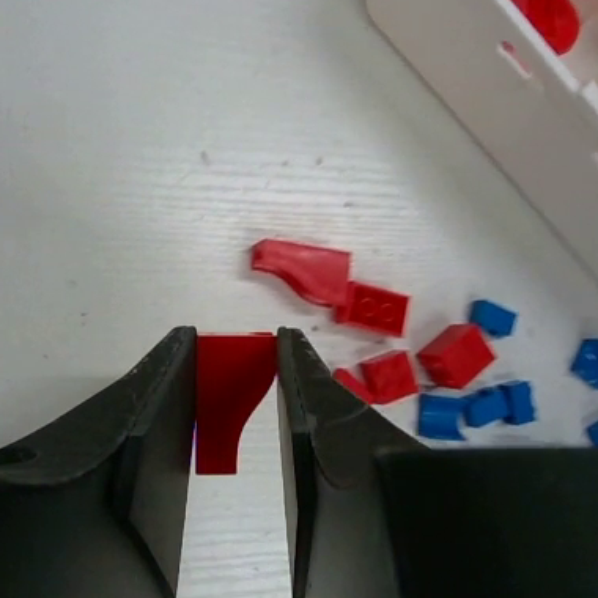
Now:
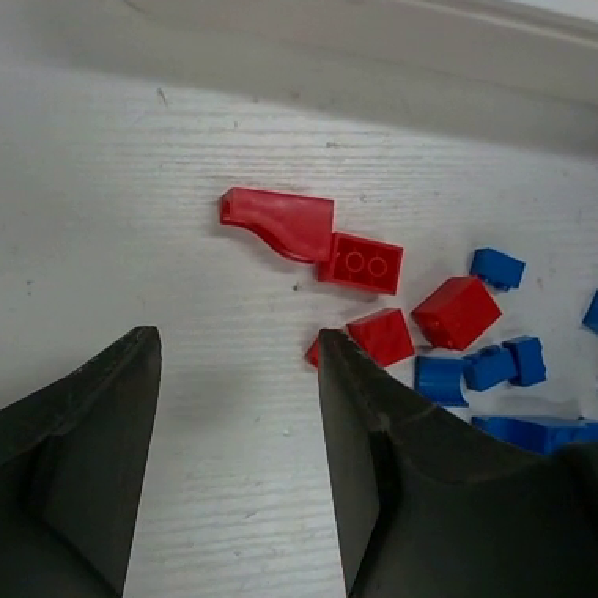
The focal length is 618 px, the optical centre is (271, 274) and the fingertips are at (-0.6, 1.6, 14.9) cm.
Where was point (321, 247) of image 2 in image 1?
[339, 294]
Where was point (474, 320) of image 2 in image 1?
[471, 363]
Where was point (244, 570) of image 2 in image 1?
[261, 585]
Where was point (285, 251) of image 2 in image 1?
[308, 295]
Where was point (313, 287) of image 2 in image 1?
[331, 328]
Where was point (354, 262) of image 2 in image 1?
[368, 307]
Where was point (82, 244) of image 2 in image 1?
[129, 283]
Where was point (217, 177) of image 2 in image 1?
[250, 228]
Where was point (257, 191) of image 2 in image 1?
[285, 242]
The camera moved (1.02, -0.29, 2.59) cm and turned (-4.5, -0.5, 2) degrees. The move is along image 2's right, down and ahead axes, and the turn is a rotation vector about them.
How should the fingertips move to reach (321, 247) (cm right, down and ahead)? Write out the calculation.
In image 1: (339, 294)
Lens distortion: small
With the camera's turn undone = (339, 294) rotated by (4.5, 0.5, -2) degrees = (344, 243)
Shift in x = 344 - 321 = 23 px
Pixels from centre = 344 - 271 = 73 px
Depth = (focal length * move right - pixels from centre * move ahead) / shift = (618 * 1.02 - 73 * 2.59) / 23 = (630.36 - 189.07) / 23 = 441.29 / 23 = 19.2 cm
Right of the camera = (x - centre x) * depth / focal length = (321 - 271) * 19.2 / 618 = 1.6 cm
Down from the camera = (y - centre y) * depth / focal length = (247 - 274) * 19.2 / 618 = -0.8 cm
From the fingertips = (right, down, depth) - fingertips = (1.6, -0.8, 19.2) - (-0.6, 1.6, 14.9) = (2.2, -2.4, 4.3) cm
Is that point where the fingertips would close? no
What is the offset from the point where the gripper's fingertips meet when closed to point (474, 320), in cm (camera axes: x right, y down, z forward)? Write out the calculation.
In image 1: (471, 363)
Lens distortion: small
With the camera's turn undone = (471, 363) rotated by (4.5, 0.5, -2) degrees = (478, 307)
Shift in y = 307 - 320 = -13 px
Pixels from centre = 307 - 274 = 33 px
Depth = (focal length * move down - pixels from centre * move ahead) / shift = (618 * (-0.29) - 33 * 2.59) / (-13) = (-179.22 - 85.47) / (-13) = -264.69 / (-13) = 20.4 cm
Right of the camera = (x - centre x) * depth / focal length = (474 - 271) * 20.4 / 618 = 6.7 cm
Down from the camera = (y - centre y) * depth / focal length = (320 - 274) * 20.4 / 618 = 1.5 cm
From the fingertips = (right, down, depth) - fingertips = (6.7, 1.5, 20.4) - (-0.6, 1.6, 14.9) = (7.3, -0.1, 5.5) cm
Is that point where the fingertips would close? no
